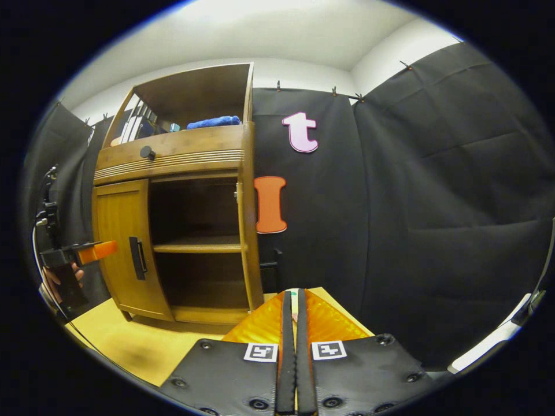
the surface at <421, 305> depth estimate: 541 mm.
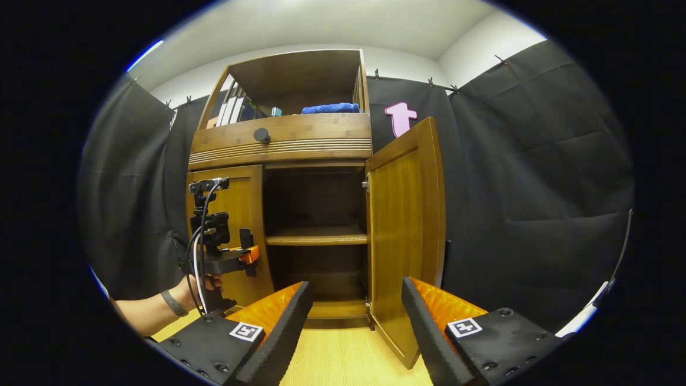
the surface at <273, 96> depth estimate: 846 mm.
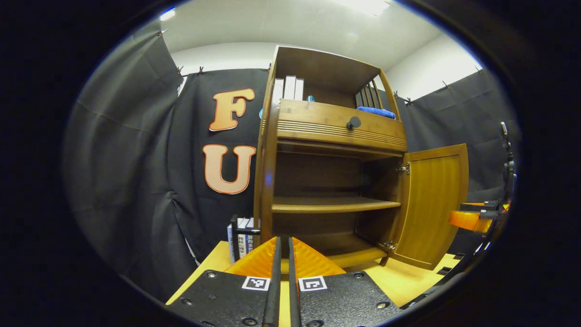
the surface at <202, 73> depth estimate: 866 mm.
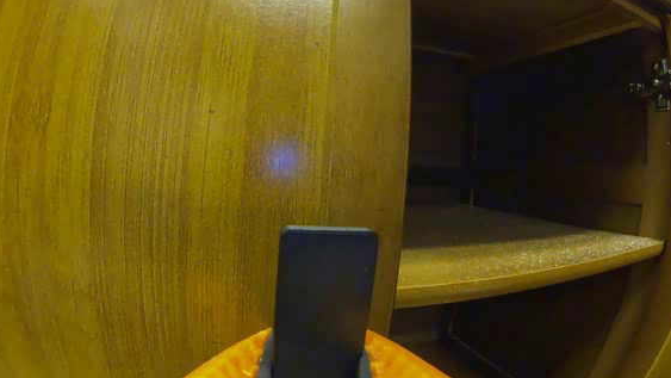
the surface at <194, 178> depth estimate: 139 mm.
